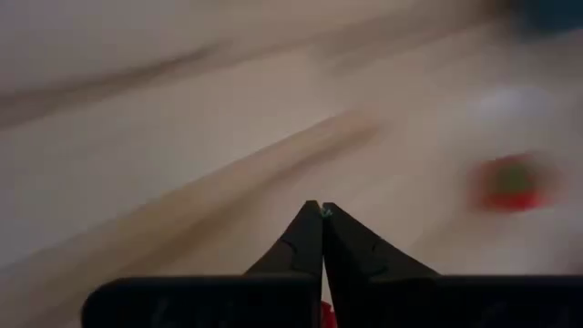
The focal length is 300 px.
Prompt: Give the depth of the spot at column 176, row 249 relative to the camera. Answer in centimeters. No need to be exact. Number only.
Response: 12

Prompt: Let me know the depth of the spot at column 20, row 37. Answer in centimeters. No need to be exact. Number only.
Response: 11

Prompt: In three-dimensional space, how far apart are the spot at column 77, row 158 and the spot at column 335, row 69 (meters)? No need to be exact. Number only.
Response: 0.13

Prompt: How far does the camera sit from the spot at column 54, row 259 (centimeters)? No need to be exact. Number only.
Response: 11

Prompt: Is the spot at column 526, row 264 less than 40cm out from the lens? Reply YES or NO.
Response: YES.

